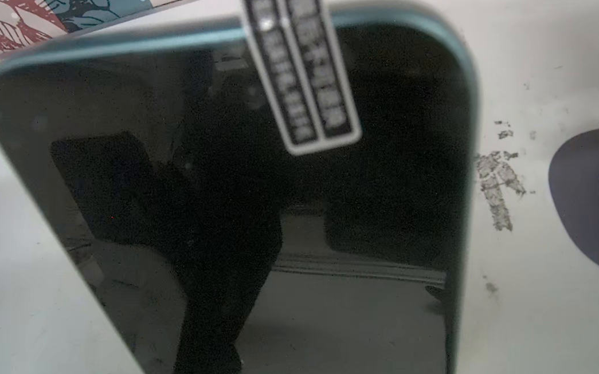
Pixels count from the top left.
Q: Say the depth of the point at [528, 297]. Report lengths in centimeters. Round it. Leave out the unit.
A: 19
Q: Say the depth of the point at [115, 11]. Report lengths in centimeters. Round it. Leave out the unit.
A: 38
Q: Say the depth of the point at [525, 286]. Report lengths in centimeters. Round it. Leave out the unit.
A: 19
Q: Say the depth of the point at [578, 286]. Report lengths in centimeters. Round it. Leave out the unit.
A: 18
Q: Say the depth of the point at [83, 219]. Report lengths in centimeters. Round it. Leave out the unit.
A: 7
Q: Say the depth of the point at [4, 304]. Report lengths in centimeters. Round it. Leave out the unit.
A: 25
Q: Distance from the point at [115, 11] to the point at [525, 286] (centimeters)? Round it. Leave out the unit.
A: 40
